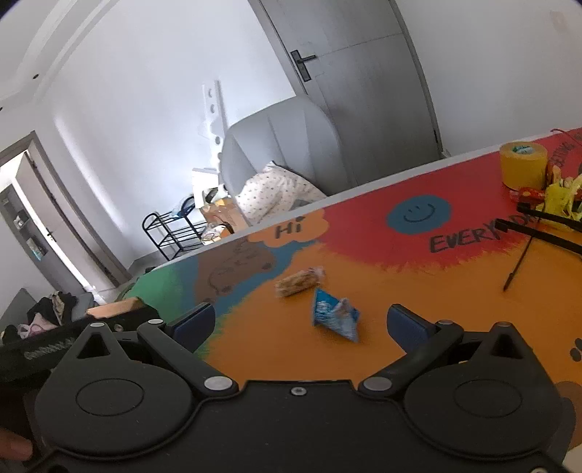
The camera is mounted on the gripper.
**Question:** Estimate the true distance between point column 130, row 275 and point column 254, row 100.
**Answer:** Approximately 222.9 cm.

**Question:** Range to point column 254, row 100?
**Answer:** Roughly 167.6 cm.

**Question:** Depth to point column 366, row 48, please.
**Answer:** Around 140.2 cm.

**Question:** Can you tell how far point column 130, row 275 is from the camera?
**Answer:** 255.8 cm, roughly.

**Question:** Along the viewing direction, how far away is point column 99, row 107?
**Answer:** 168.9 cm.

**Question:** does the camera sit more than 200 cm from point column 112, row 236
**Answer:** yes

